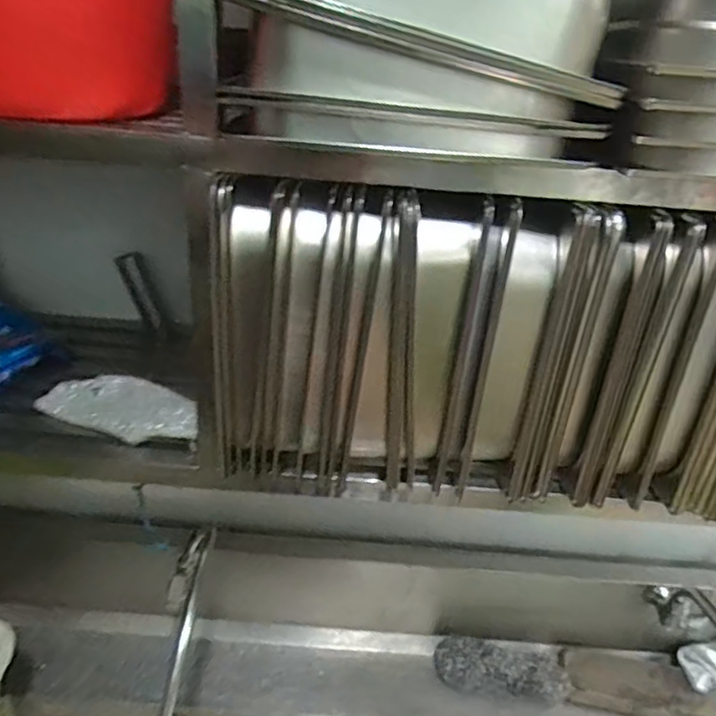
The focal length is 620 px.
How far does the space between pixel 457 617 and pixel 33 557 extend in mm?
626

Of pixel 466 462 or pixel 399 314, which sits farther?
pixel 466 462

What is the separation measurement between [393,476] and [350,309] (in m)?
0.154

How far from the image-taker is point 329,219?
1.437ft

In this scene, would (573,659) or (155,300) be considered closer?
(155,300)

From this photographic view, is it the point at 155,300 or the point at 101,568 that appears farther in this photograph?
the point at 101,568

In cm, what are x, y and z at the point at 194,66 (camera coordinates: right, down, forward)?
(-11.2, -19.9, 42.3)

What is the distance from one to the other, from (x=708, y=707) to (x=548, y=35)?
90.5 cm

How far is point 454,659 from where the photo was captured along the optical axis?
2.898 ft

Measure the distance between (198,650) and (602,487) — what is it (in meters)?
0.654

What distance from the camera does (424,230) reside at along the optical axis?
43.9cm

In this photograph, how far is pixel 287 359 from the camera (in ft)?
1.583

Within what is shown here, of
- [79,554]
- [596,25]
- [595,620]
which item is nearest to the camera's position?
[596,25]

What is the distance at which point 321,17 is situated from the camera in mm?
388

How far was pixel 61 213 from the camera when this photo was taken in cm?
81.4

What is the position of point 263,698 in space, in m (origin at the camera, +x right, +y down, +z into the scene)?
(-0.131, 0.475, 0.865)

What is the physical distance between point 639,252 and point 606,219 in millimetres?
44

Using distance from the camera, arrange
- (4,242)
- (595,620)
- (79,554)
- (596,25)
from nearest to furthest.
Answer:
(596,25) → (4,242) → (79,554) → (595,620)

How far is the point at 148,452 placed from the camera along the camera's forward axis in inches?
22.44

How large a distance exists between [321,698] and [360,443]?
535 mm

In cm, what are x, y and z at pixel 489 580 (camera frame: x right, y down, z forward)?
(20.9, 35.2, 98.2)

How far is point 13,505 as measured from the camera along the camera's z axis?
0.727 metres

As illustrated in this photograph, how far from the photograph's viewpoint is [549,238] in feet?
1.522
